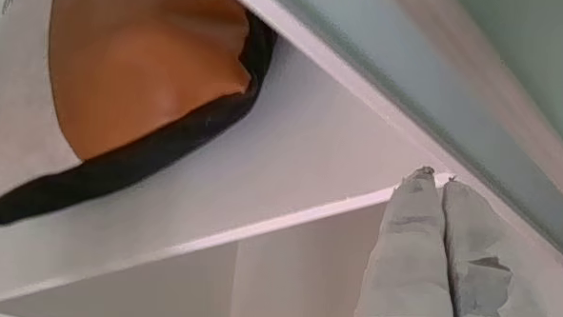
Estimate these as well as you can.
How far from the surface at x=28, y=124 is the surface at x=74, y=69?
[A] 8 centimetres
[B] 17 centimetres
A
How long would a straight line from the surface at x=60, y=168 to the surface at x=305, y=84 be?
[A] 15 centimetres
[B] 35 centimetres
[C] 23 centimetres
C
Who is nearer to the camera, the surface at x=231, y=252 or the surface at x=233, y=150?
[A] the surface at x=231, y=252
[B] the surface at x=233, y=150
B
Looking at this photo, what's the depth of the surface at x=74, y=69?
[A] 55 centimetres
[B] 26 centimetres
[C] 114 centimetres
A
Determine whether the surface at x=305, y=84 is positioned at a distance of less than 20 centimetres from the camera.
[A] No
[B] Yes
A
